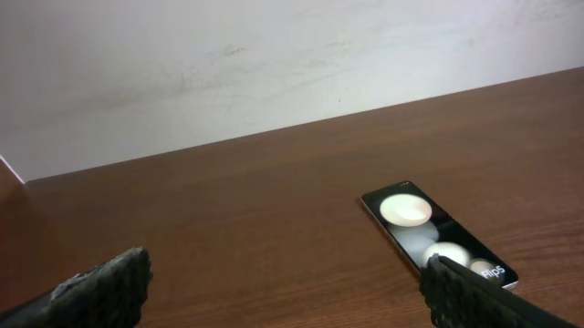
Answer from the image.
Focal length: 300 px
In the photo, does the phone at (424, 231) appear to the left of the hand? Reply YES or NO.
NO.
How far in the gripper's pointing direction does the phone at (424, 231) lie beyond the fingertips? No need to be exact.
0.18m.
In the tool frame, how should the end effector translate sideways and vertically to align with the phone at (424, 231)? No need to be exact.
0.14m to the right, 0.13m down.
